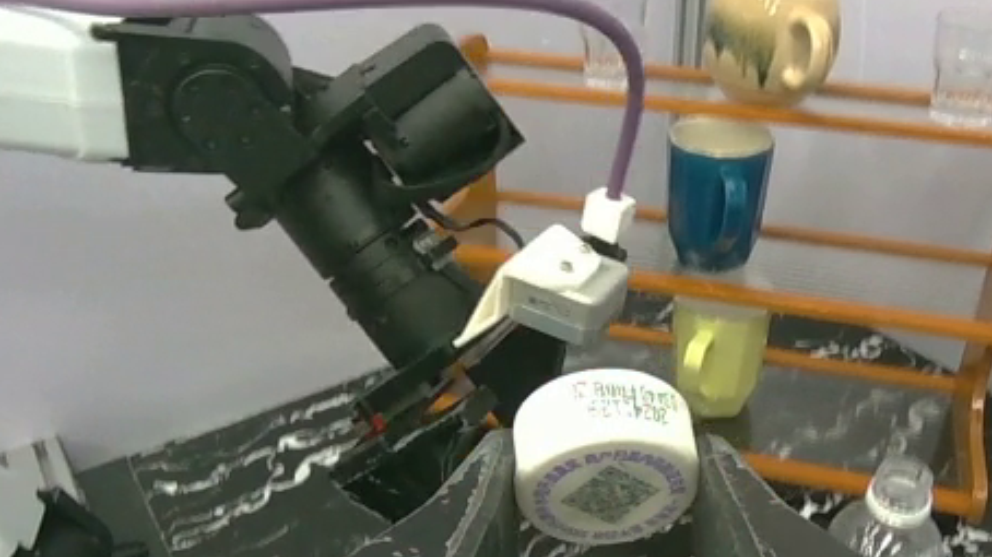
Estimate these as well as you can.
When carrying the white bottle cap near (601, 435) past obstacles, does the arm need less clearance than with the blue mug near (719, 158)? yes
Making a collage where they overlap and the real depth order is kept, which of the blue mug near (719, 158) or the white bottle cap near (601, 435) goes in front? the white bottle cap
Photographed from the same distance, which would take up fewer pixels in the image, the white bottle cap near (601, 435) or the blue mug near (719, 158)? the white bottle cap
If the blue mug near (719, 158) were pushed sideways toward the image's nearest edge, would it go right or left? right
